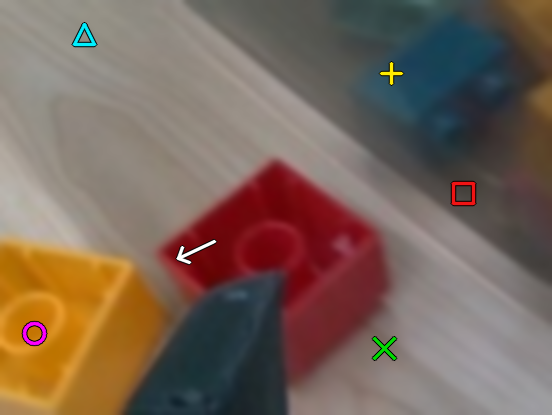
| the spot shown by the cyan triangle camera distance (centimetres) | 24.7 |
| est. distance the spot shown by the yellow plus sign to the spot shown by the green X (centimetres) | 6.2 |
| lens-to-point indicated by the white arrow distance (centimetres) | 15.0 |
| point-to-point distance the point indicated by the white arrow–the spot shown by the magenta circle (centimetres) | 3.2 |
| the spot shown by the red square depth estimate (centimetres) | 16.7 |
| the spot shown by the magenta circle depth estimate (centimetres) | 15.7 |
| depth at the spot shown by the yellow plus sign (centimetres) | 17.7 |
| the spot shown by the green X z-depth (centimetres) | 15.5 |
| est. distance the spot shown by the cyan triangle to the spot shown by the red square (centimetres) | 13.3 |
